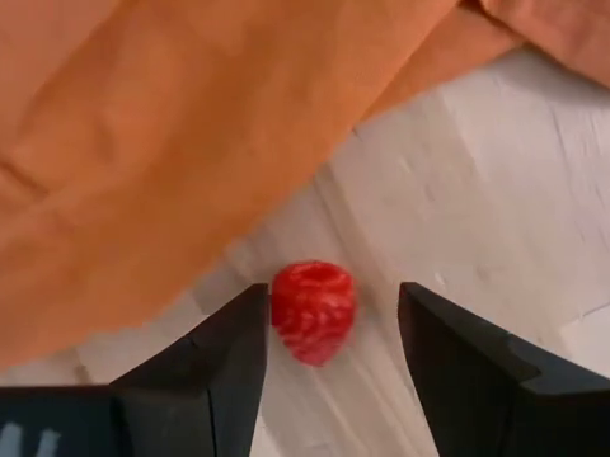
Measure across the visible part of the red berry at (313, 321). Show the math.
Real size: about 2.7 cm
Edges: (313, 260), (313, 364)
Size in pixels = 364 - 260 = 104 px
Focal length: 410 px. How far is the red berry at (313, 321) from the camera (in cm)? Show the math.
Distance from the camera = focal length * real size / size in pixels = 410 * 2.7 / 104 = 10.6 cm
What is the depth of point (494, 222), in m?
0.11
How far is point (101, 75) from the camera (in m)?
0.11
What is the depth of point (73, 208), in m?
0.12
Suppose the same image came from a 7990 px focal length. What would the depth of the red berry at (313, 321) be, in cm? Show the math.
Distance from the camera = focal length * real size / size in pixels = 7990 * 2.7 / 104 = 207.4 cm
